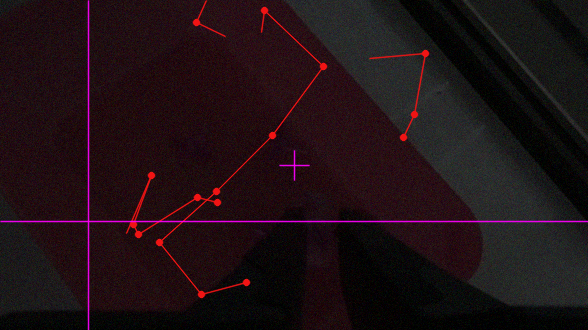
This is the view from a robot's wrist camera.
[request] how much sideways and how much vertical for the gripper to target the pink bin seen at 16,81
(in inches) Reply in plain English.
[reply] Jog 5.0 in to the left and 1.2 in up.
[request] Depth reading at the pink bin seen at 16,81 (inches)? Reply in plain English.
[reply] That's 6.5 in.
